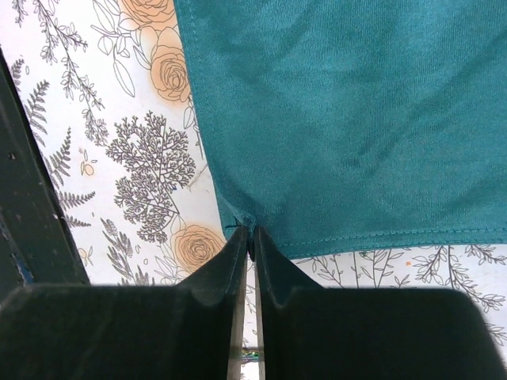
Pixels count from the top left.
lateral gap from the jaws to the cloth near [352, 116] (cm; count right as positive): 4
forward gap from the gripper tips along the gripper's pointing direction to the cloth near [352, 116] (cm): 3
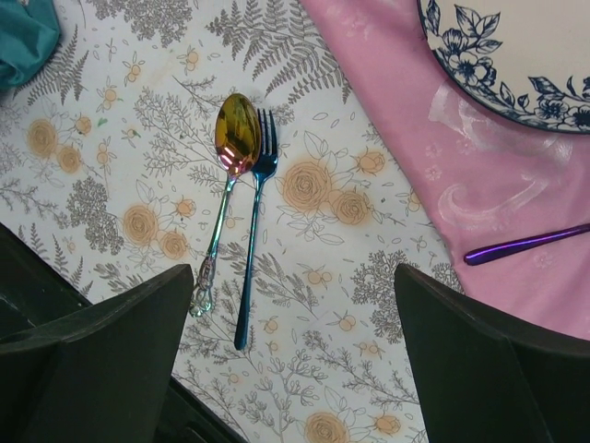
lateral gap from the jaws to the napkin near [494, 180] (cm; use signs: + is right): 14
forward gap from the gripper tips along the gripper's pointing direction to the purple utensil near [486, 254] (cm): 7
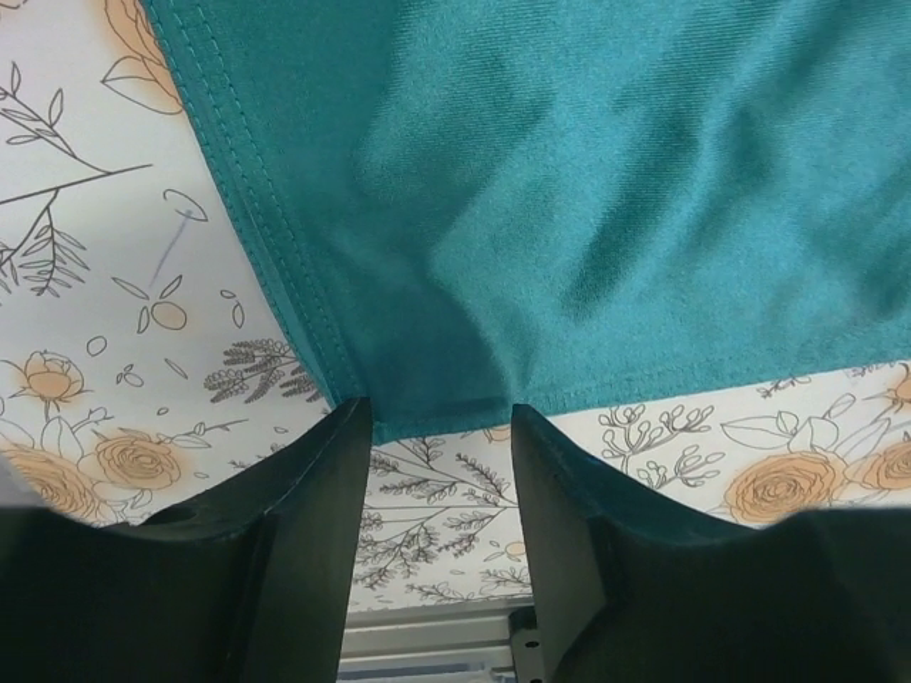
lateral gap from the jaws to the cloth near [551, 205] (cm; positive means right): 3
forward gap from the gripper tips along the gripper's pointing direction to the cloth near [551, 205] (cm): 3
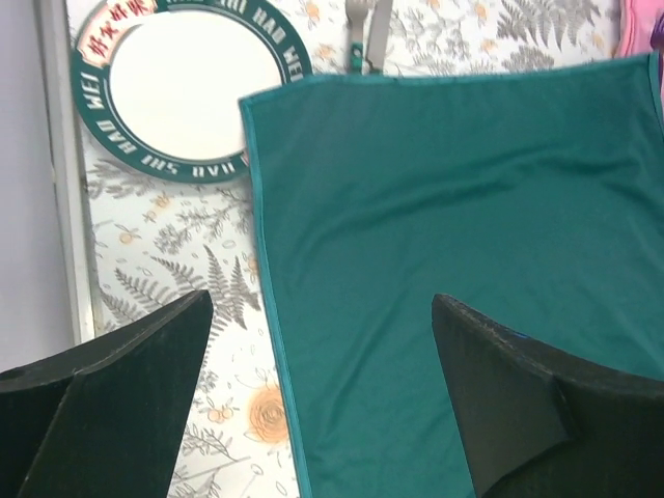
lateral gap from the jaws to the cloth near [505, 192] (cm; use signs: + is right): 19
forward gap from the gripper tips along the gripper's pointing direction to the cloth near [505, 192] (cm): 23
